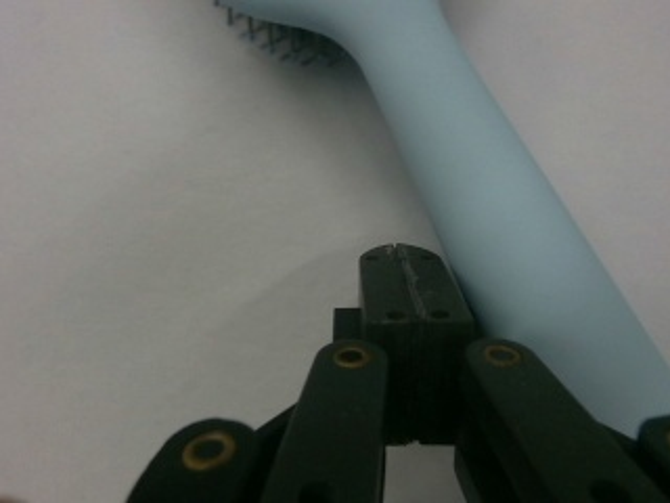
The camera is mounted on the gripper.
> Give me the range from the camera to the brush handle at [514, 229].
Approximately 8.3 centimeters
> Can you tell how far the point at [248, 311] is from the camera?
Approximately 12.8 centimeters
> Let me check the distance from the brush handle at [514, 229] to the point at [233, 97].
Approximately 9.6 centimeters
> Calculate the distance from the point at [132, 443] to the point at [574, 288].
Approximately 11.8 centimeters
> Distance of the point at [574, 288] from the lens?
Approximately 7.9 centimeters
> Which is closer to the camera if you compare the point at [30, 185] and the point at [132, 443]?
The point at [132, 443]
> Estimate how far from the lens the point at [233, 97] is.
Approximately 14.0 centimeters
